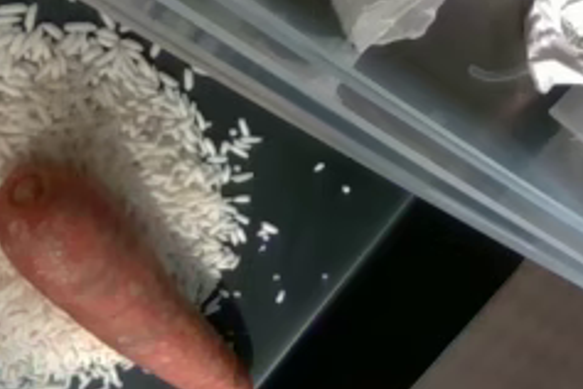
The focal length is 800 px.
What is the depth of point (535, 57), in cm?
22.7
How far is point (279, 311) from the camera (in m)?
0.27
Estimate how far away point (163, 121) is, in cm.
20.8
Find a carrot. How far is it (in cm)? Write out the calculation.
Location: (72, 247)
Edge pixels: (91, 330), (159, 263)
Size in pixels = √((159 - 91)² + (330 - 263)²) = 95 px
True size ≈ 2.3 cm
Depth = focal length × true size / size in pixels = 800 × 2.3 / 95 = 19.4 cm
